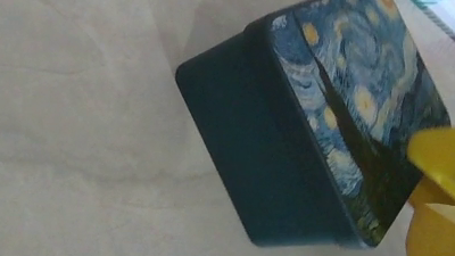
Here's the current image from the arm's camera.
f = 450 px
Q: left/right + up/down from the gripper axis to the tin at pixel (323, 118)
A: 70 mm to the right; 48 mm down
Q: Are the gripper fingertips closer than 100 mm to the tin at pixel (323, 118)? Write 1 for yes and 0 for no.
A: 0
